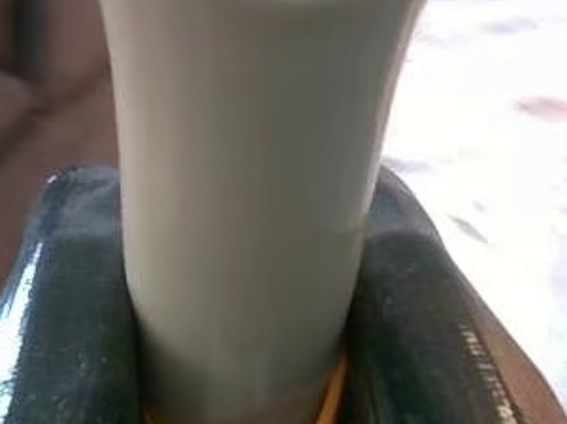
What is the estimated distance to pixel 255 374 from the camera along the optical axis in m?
0.067

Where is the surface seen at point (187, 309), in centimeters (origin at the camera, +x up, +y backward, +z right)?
(-0.8, -6.2, -0.8)

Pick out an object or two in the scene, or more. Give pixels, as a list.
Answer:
- white broom handle [279, 40]

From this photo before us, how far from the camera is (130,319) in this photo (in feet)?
0.208

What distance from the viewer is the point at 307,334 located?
0.066 metres

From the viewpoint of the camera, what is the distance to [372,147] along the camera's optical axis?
64 mm

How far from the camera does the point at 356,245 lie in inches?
2.53

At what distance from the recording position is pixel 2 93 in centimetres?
83.3

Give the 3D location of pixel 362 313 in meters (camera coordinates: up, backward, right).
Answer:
(-0.009, -0.069, 0.007)

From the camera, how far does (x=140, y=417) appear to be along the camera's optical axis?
0.063 meters

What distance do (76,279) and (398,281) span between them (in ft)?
0.092

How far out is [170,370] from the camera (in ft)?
0.217
